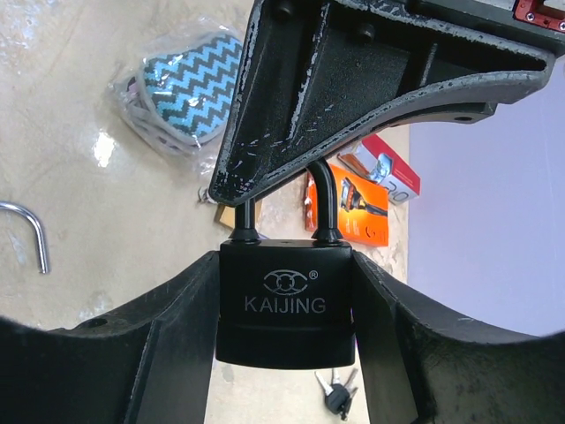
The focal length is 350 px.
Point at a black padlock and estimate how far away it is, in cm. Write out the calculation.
Position in the image: (285, 289)
Edges: (220, 267), (351, 264)
Size in the image = √((351 − 220)² + (267 − 264)²) = 131 px
Actual size ≈ 5.0 cm
Distance from the camera = focal length × actual size / size in the image = 350 × 5.0 / 131 = 13.4 cm
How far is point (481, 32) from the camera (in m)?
0.11
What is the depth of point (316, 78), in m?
0.12
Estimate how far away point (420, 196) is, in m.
0.69
